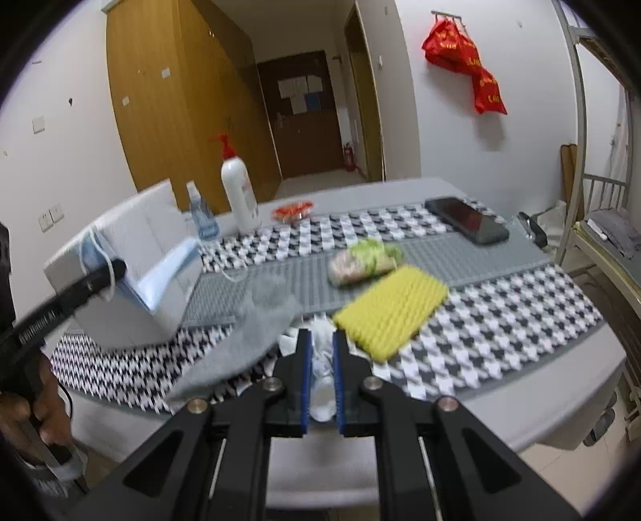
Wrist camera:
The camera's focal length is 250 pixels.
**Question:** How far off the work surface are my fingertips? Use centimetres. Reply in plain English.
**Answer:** The tips are 8.0 centimeters up.

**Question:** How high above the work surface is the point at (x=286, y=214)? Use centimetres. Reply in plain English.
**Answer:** It's 1.8 centimeters up.

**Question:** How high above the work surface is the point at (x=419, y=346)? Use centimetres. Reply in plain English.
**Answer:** It's 0.0 centimeters up.

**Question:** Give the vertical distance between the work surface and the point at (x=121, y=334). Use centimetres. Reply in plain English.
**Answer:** It's 3.1 centimeters up.

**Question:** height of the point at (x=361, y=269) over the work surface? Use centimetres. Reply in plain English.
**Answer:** It's 2.3 centimeters up.

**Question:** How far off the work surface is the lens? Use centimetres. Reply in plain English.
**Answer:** The camera is at 18.5 centimeters.

